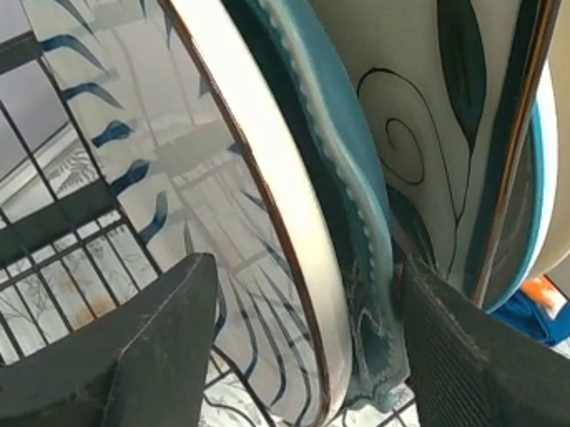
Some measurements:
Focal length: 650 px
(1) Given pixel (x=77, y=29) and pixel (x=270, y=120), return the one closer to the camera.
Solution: pixel (x=270, y=120)
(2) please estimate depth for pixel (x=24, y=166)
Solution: 53.6 centimetres
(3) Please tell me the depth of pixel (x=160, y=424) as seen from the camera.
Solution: 9.7 centimetres
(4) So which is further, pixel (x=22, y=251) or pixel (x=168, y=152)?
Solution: pixel (x=22, y=251)
